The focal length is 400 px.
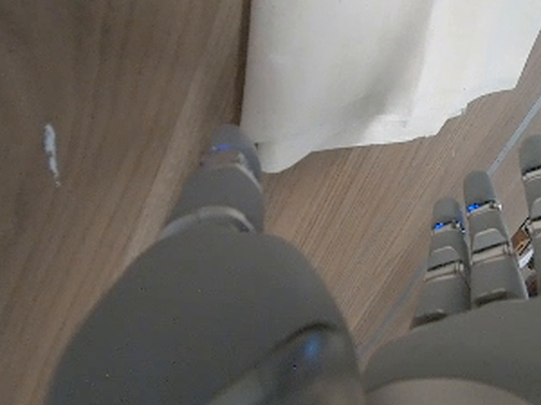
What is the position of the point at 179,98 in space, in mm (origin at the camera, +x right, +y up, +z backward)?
(-38, 44, -203)

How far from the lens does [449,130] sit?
327mm

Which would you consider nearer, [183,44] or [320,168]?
[183,44]

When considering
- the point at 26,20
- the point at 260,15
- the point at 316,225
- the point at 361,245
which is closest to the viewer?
the point at 26,20

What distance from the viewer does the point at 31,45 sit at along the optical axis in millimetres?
168

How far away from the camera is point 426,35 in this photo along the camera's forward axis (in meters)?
0.230

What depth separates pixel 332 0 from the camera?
0.191 meters

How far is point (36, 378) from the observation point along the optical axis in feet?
0.909

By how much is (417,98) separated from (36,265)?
0.742 feet

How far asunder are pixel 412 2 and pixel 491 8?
78 millimetres

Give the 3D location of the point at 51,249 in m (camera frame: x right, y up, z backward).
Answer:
(-0.097, -0.020, -0.225)

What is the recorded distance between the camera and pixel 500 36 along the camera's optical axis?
26.6 centimetres

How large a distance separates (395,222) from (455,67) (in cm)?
16.2

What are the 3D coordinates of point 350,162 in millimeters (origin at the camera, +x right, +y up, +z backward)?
(60, 27, -291)

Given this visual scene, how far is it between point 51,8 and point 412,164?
0.846 ft

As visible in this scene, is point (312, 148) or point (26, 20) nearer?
point (26, 20)

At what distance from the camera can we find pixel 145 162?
8.55 inches

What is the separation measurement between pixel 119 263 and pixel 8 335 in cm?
5.7

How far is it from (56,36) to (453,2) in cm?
20.0

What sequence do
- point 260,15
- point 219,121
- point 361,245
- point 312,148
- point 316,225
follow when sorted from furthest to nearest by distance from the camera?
point 361,245, point 316,225, point 312,148, point 219,121, point 260,15

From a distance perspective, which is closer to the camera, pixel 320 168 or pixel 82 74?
pixel 82 74

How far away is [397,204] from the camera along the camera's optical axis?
1.180 feet

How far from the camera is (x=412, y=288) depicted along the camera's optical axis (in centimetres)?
51.8
